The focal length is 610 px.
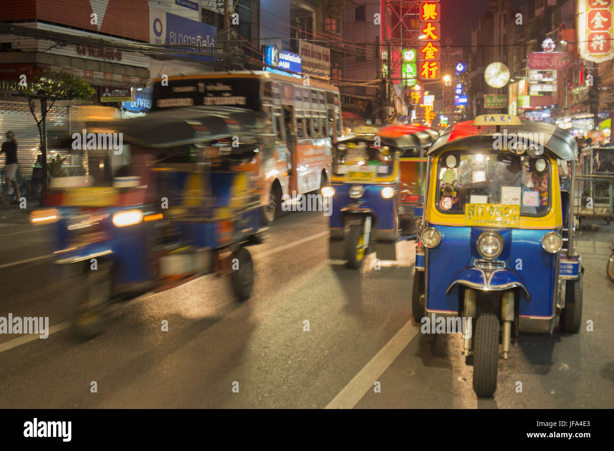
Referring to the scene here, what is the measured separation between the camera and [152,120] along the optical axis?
6.72 meters

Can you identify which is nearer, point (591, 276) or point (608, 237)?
point (591, 276)

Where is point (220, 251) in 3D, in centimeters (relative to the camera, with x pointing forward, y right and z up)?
(743, -106, -32)

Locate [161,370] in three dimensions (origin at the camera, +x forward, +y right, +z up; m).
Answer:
(5.46, -1.31, -1.31)

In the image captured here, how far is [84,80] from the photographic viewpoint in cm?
1878

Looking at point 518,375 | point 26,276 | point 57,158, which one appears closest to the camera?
point 518,375

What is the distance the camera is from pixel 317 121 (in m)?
18.0

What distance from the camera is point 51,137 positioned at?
20.0 meters

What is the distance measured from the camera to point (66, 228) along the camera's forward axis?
5.95 meters

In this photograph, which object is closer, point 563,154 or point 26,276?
point 563,154

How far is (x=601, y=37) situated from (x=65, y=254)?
23461mm

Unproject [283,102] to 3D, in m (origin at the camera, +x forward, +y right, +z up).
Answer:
(15.17, -0.60, 3.10)

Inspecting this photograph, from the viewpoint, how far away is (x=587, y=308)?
7598 mm

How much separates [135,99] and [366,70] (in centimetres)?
3218

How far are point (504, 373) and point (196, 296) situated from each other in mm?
4190

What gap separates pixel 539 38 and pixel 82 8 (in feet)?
195

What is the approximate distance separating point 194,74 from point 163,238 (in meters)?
8.36

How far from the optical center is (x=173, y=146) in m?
6.68

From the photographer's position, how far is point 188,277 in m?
6.93

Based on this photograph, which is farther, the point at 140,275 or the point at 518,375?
the point at 140,275

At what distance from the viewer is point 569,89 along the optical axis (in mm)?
47250

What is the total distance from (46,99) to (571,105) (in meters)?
37.5

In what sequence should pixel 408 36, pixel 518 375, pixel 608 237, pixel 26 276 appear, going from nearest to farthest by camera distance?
pixel 518 375, pixel 26 276, pixel 608 237, pixel 408 36
